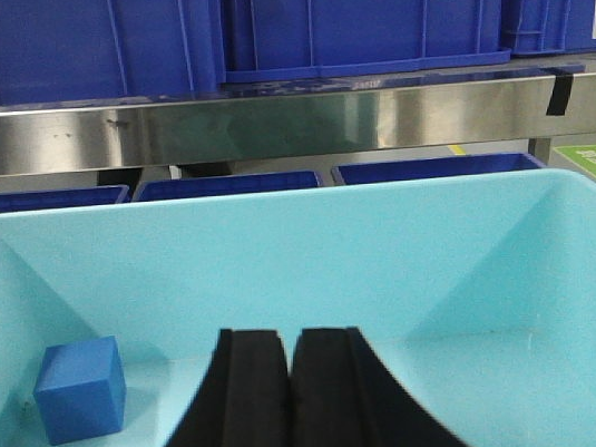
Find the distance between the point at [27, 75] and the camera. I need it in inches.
Around 21.8 inches.

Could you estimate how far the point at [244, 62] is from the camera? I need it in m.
Around 0.684 metres.

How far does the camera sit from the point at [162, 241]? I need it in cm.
The point at [162, 241] sits about 30.2 centimetres away.

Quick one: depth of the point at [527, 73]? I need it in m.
Approximately 0.534 metres.

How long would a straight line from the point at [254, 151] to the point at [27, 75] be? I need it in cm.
roughly 24.8 centimetres

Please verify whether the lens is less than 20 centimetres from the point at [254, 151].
no

